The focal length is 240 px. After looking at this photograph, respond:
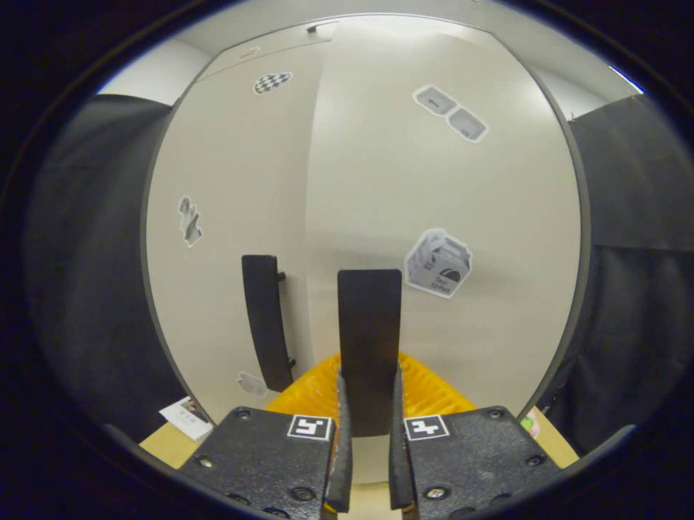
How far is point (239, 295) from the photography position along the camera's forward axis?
15.9 centimetres

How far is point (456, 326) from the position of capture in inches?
5.09

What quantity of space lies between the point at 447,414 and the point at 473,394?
11.5 cm

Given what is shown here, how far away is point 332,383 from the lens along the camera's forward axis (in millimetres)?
101

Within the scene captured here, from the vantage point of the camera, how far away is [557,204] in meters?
0.11

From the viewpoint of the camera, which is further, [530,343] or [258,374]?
[258,374]

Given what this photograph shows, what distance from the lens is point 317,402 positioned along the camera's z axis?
0.273 ft

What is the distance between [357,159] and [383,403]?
16.2cm

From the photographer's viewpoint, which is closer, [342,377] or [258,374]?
[342,377]

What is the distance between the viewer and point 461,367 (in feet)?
0.43

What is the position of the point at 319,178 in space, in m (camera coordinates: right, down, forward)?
(-0.018, -0.056, 0.132)

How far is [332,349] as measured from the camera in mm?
140

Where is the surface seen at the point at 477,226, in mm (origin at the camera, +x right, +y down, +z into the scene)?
(77, -23, 121)

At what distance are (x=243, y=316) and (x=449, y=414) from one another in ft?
0.51

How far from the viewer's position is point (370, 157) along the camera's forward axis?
0.423ft

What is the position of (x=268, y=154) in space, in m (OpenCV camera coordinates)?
(-0.057, -0.085, 0.143)

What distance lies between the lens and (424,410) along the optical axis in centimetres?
7.0

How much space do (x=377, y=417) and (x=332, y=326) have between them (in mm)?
71

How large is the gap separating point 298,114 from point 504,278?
191 millimetres

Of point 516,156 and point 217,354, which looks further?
point 217,354

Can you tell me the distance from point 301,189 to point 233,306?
0.11m
